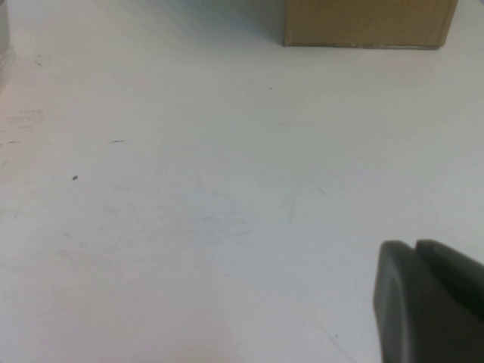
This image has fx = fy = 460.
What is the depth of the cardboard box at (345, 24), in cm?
42.7
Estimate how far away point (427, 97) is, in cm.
39.1
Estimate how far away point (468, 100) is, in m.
0.385
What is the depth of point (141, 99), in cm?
40.6
